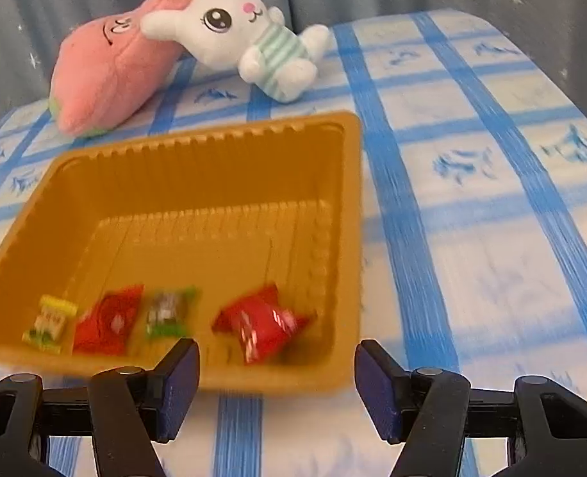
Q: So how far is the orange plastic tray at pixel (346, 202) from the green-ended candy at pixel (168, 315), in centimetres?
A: Just about 13.9 centimetres.
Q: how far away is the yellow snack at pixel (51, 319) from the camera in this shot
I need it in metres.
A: Depth: 0.329 metres.
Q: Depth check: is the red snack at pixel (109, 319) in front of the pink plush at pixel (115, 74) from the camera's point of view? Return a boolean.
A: true
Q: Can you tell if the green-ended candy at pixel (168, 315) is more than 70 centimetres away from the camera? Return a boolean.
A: false
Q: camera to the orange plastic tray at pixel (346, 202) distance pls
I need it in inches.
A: 11.0 inches from the camera.
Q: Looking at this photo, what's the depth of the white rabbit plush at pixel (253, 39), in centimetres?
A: Roughly 46.5 centimetres from the viewpoint.
